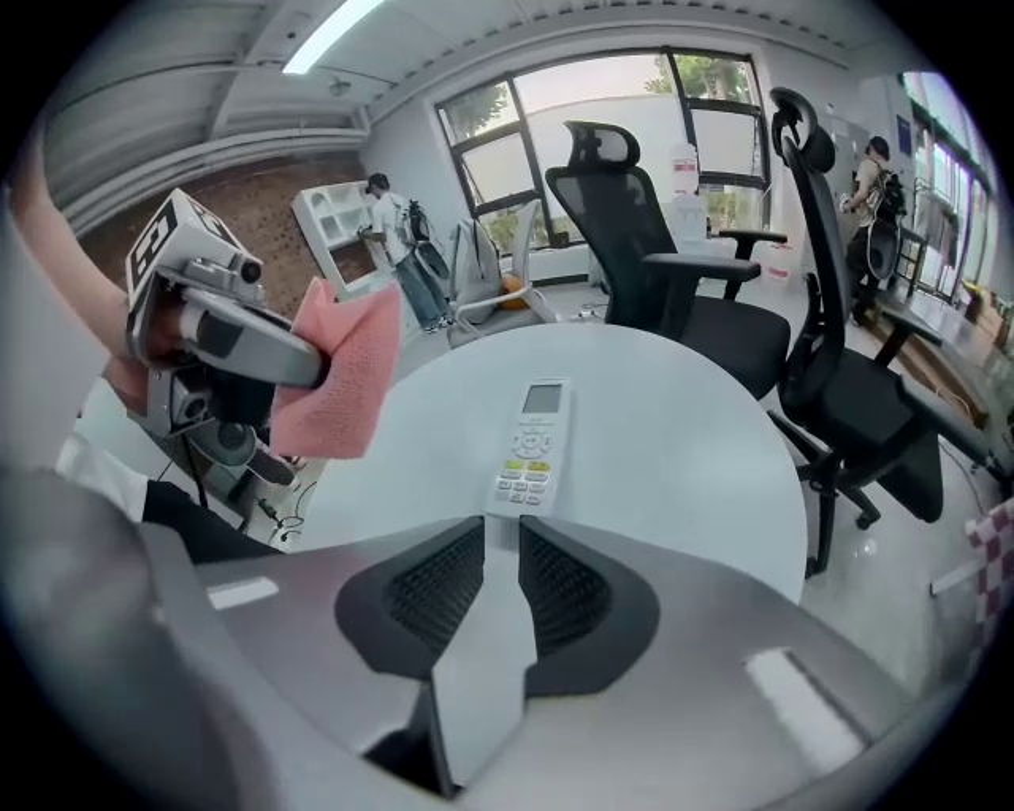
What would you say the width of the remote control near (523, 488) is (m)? 0.046
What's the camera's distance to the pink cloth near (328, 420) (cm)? 11.5
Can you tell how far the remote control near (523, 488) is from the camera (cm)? 16.6
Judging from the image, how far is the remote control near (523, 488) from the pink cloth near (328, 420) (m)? 0.133
